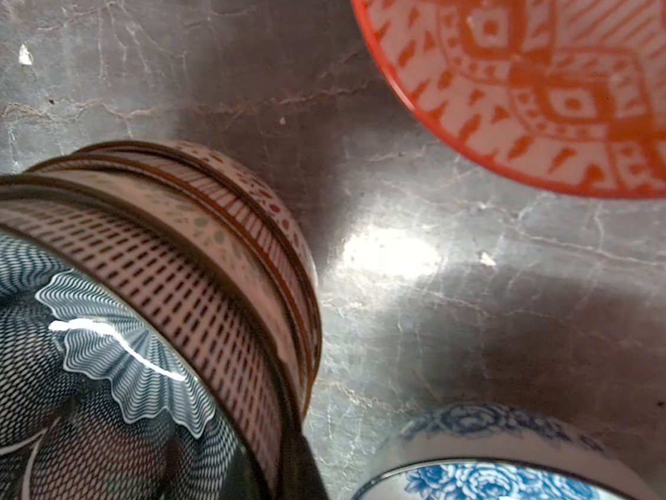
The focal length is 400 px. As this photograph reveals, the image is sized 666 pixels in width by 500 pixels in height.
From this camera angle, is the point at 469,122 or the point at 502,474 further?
the point at 502,474

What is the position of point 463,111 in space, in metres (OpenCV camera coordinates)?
(0.030, -0.031, 0.100)

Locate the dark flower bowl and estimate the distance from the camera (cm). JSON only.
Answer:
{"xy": [51, 377], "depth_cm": 13.0}

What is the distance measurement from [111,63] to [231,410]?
0.154m

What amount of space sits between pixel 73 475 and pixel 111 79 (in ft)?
0.480

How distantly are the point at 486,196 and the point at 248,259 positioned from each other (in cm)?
10.0

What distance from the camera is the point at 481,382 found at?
0.638ft

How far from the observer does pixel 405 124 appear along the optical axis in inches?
5.94

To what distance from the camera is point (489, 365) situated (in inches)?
7.46

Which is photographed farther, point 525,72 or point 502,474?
point 502,474

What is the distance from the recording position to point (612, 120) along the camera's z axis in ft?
0.359

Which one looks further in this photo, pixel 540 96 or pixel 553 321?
pixel 553 321

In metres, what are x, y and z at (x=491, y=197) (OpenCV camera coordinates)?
(0.056, -0.018, 0.158)

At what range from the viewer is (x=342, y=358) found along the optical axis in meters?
0.203

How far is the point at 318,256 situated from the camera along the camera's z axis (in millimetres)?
180

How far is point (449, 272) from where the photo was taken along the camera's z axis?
0.174 m

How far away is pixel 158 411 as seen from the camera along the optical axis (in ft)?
0.464
